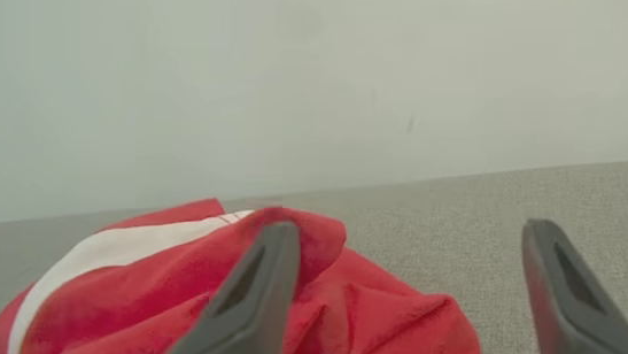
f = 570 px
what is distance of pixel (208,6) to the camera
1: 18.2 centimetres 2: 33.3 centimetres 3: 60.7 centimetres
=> 3
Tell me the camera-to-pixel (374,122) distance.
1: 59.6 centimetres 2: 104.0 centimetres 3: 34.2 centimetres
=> 1
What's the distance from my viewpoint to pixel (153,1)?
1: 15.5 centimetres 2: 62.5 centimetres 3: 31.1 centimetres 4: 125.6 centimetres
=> 2
